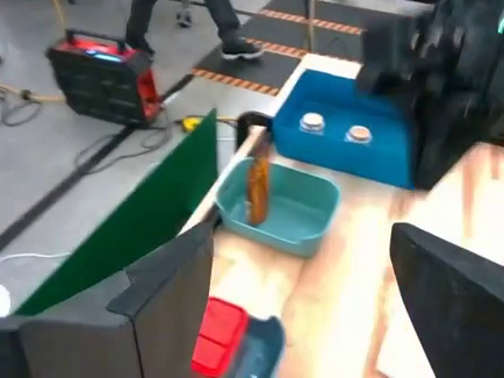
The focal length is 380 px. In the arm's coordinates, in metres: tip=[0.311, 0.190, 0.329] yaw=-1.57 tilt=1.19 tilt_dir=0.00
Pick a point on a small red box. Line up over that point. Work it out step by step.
Small red box: pixel (225, 318)
Spot straight below the gripper: below the image
Gap right in the image ≈ -0.044 m
Gap up in the image ≈ 0.065 m
Image right, in the arm's axes = (cos(yaw), sin(yaw)) = (cos(-1.57), sin(-1.57)) = (0.001, -1.000)
Image up, in the arm's axes = (-sin(yaw), cos(yaw)) = (1.000, 0.001)
Move = gap right * image right + gap up * image up = -0.044 * (0.001, -1.000) + 0.065 * (1.000, 0.001) = (0.065, 0.044) m
Goal = tip + move = (0.311, 0.190) + (0.065, 0.044) = (0.376, 0.234) m
Length of the move = sqrt(0.065^2 + 0.044^2) = 0.078 m
Lined up before the move (within 0.02 m)? 0.078 >= 0.02, so no
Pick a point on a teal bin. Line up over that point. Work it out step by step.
Teal bin: pixel (303, 193)
Spot straight below the gripper: below the image
Gap right in the image ≈ 0.035 m
Gap up in the image ≈ 0.317 m
Image right, in the arm's axes = (cos(yaw), sin(yaw)) = (cos(-1.57), sin(-1.57)) = (0.001, -1.000)
Image up, in the arm's axes = (-sin(yaw), cos(yaw)) = (1.000, 0.001)
Move = gap right * image right + gap up * image up = 0.035 * (0.001, -1.000) + 0.317 * (1.000, 0.001) = (0.317, -0.035) m
Goal = tip + move = (0.311, 0.190) + (0.317, -0.035) = (0.628, 0.155) m
Length of the move = sqrt(0.317^2 + (-0.035)^2) = 0.319 m
Lined up before the move (within 0.02 m)? 0.319 >= 0.02, so no
